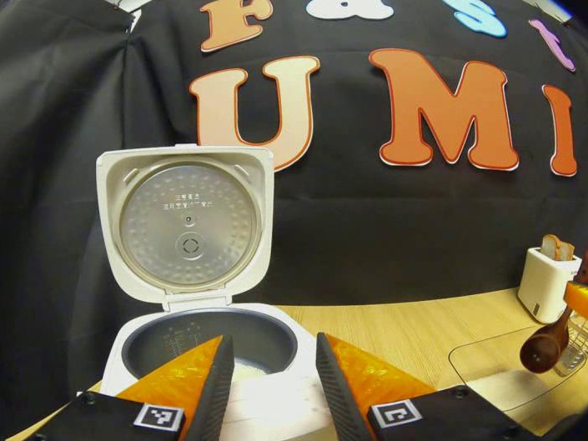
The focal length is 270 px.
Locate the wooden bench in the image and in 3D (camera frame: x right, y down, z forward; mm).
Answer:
(401, 330), at (255, 284, 534)

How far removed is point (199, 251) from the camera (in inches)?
14.39

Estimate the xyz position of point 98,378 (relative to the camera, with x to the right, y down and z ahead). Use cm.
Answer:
(-52.2, 49.5, 45.6)

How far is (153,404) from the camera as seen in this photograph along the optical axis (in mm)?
60

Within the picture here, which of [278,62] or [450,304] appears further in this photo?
[450,304]

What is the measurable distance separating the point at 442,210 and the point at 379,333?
346 millimetres

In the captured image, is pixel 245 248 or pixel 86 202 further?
pixel 86 202

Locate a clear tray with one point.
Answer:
(485, 363)

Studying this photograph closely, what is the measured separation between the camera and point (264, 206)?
38.3 cm

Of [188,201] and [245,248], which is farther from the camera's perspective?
[245,248]

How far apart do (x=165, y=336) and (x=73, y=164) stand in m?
0.58

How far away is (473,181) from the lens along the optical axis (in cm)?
50.4

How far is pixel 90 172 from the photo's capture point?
1.853 ft

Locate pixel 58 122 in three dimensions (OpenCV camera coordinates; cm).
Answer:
(-61.7, -31.1, 45.7)

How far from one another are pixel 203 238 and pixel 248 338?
18.7cm

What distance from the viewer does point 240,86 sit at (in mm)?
565

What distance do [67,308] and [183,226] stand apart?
489 millimetres

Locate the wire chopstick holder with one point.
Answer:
[577,343]

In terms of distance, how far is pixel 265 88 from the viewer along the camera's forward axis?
55.2 cm

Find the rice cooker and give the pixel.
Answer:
[271, 406]

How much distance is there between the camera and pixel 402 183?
1.769 feet

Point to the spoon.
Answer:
(541, 348)
